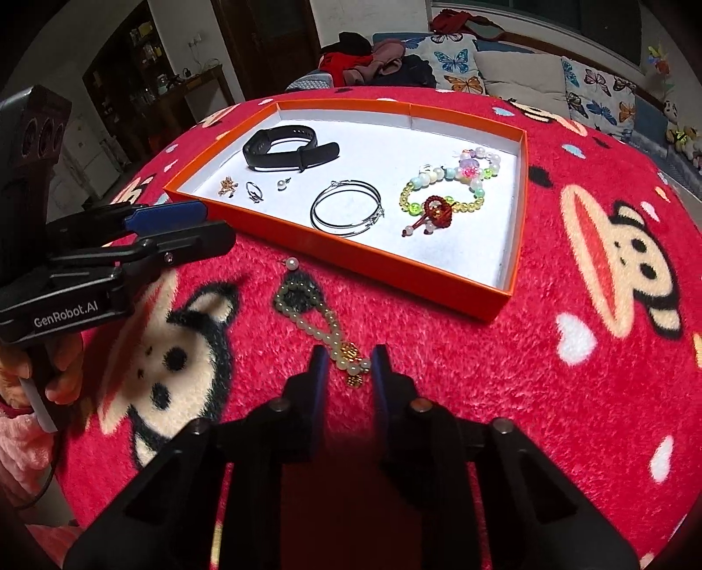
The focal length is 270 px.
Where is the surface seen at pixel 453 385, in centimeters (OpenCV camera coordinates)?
(4.8, 4.7, 11.4)

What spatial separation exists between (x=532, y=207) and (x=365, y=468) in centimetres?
20.5

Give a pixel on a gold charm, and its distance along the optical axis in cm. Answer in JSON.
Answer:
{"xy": [351, 352], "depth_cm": 13.1}

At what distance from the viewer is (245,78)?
1746 millimetres

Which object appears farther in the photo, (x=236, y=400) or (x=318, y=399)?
(x=236, y=400)

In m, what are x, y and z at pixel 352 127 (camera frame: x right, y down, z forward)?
(0.000, -0.173, 0.259)

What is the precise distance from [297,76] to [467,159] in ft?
7.706

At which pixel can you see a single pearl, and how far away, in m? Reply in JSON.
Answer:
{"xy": [293, 264], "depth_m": 0.161}

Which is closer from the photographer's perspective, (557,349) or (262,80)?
(557,349)

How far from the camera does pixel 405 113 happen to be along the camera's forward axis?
23.0 centimetres

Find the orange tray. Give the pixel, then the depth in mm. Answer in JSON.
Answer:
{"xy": [386, 258], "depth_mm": 122}

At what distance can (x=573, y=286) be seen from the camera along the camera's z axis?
127mm

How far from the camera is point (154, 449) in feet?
0.345

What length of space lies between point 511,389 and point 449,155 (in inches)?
7.60

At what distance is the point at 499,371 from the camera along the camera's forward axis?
0.369 ft

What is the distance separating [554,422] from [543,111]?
16.94 inches

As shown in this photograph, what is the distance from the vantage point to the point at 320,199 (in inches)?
7.67

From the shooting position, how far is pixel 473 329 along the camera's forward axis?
0.127m

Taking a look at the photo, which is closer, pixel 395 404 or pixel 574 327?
pixel 395 404

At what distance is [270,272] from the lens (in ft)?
0.542
